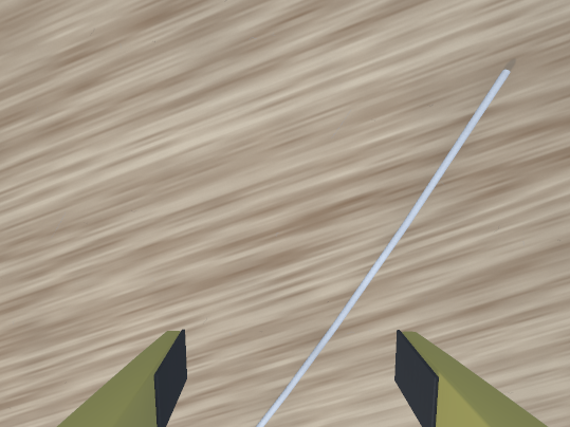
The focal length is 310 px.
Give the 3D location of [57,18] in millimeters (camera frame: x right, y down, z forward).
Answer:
(-126, -108, 164)

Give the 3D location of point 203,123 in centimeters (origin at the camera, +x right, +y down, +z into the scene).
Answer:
(-4.6, -5.1, 17.2)

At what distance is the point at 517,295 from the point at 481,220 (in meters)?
0.050

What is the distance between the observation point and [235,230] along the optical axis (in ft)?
0.590

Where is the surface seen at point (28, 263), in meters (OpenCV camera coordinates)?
(-0.159, 0.031, 0.181)

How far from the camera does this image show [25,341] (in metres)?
0.187

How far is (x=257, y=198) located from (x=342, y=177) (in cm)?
4.9

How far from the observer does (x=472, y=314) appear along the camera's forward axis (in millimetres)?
188

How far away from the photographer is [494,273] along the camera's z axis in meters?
0.185

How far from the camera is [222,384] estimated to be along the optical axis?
19.2 centimetres

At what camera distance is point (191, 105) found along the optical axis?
0.171m

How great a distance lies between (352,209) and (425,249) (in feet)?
0.158

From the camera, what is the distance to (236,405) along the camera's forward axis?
0.193 meters

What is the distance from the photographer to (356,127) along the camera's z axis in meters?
0.174

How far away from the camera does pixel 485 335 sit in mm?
189
